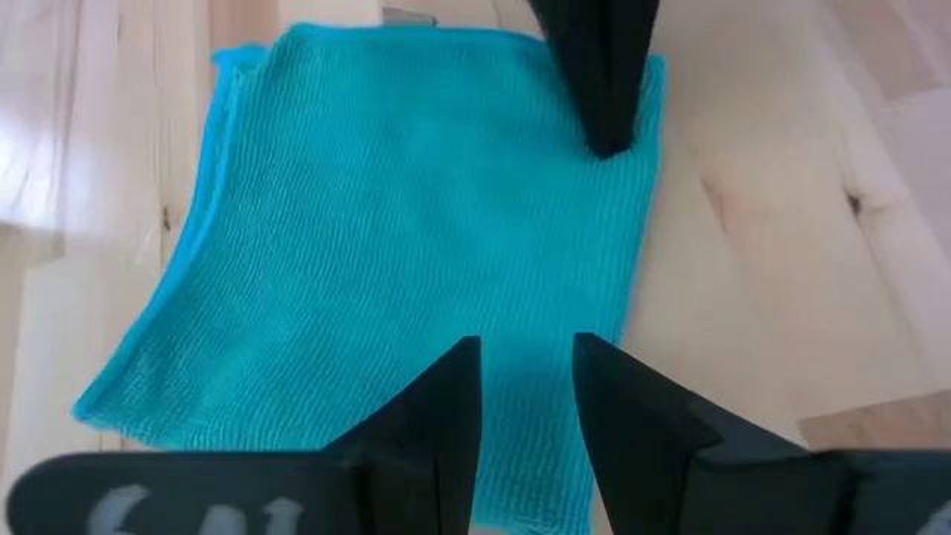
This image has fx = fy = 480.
Ignoring sideways offset, the teal towel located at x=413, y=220 is ahead of the fingertips along the tool axis by five centimetres.
In the wrist camera image, the vertical offset of the teal towel from the gripper's pointing line is two centimetres up.
To bring the tool in line with the teal towel, nudge it left.
